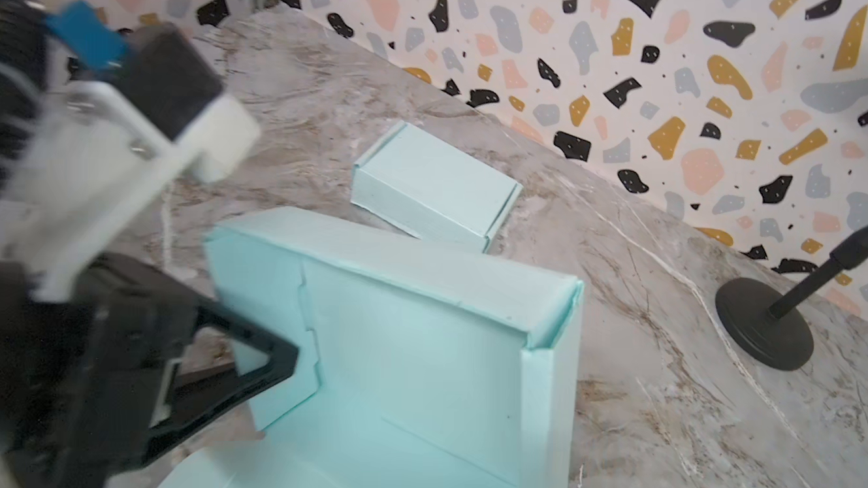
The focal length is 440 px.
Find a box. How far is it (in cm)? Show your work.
Position in the image: (422, 185)
Opposite edges: (364, 153), (499, 227)
Span in pixels = √((499 − 364)² + (227 − 153)²) = 154 px
Real span ≈ 15.6 cm
Distance = focal length × real span ÷ span in pixels = 440 × 15.6 ÷ 154 = 44.6 cm
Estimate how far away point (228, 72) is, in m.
0.54
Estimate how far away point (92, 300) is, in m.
0.13
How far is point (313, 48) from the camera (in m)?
0.62
